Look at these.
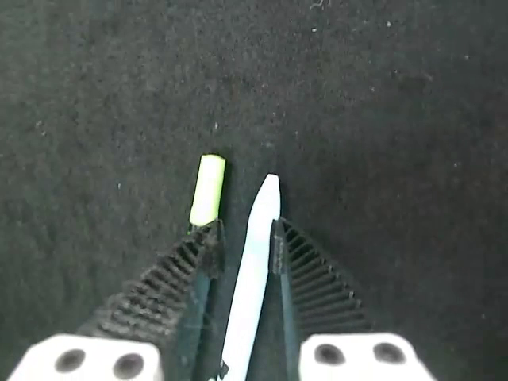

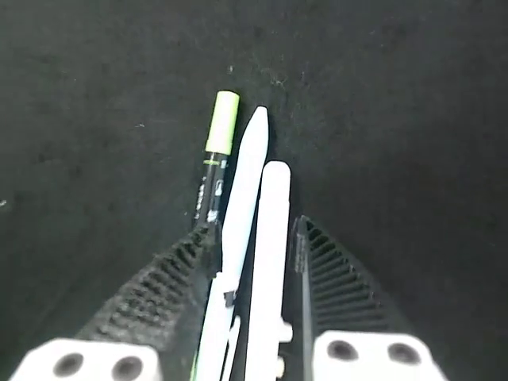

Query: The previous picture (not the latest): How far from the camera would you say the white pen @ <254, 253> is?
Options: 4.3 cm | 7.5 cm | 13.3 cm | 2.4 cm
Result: 13.3 cm
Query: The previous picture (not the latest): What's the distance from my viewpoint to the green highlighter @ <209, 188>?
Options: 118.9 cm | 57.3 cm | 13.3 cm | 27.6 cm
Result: 13.3 cm
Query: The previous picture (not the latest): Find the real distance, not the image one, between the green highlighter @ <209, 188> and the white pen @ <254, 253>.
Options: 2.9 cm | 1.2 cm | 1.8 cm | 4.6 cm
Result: 2.9 cm
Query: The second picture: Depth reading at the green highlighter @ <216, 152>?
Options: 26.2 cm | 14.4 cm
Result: 14.4 cm
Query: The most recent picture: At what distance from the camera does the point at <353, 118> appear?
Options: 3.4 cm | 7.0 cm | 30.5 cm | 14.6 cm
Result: 14.6 cm
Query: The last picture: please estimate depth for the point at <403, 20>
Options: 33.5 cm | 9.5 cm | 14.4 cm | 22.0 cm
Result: 14.4 cm
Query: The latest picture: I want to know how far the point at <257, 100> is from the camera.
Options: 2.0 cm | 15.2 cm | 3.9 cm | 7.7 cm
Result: 15.2 cm
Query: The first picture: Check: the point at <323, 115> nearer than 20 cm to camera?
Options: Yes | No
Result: Yes
